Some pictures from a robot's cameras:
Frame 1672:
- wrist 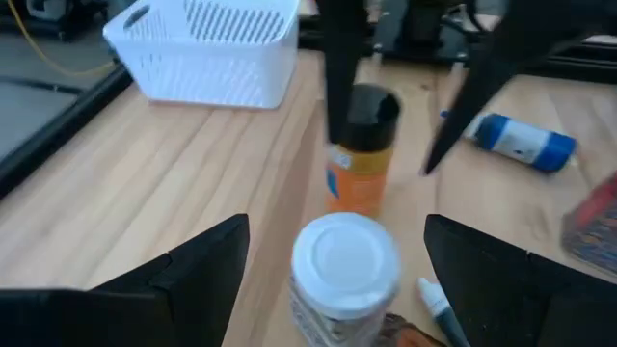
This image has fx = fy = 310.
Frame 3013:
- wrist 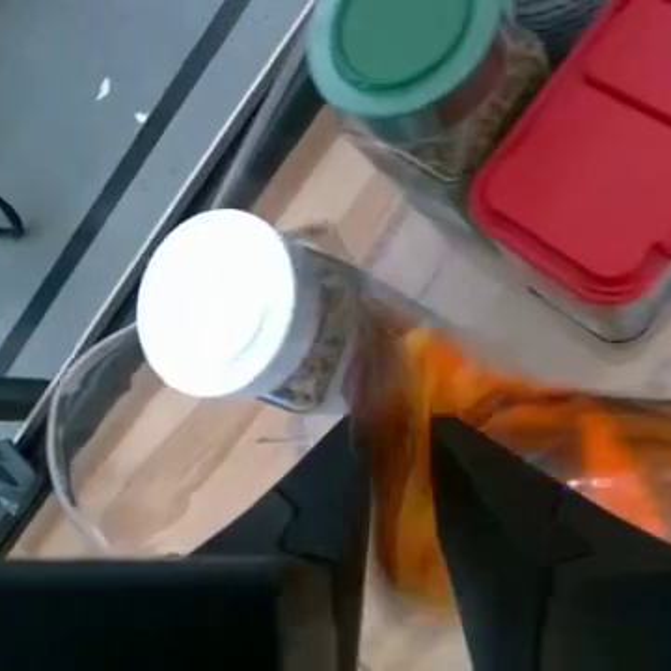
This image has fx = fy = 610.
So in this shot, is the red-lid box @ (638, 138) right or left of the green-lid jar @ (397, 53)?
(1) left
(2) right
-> 2
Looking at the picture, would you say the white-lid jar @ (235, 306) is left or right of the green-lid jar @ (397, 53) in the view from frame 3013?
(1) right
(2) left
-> 2
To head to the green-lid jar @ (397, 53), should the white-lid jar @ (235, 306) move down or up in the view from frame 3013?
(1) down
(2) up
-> 2
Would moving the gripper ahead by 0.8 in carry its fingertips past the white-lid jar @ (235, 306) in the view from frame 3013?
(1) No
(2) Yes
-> 1
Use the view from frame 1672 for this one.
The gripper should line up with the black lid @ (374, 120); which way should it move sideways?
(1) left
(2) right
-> 2
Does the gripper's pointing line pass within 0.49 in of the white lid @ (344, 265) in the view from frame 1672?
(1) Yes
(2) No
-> 2
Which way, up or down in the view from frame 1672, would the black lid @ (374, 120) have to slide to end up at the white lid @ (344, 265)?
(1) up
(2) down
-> 2
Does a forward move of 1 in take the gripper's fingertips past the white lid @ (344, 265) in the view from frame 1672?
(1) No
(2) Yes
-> 2
